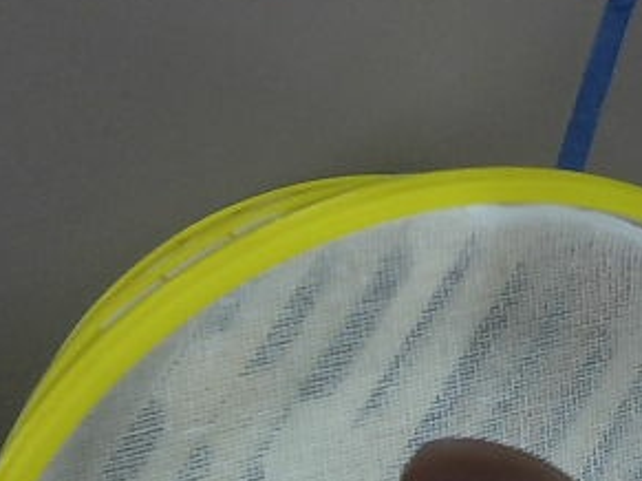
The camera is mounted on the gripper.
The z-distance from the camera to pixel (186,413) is 0.226 metres.
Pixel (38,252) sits 0.300 metres from the camera.
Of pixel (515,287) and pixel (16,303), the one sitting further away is pixel (16,303).
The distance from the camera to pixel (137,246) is 0.305 metres.
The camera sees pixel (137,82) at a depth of 0.303 metres.
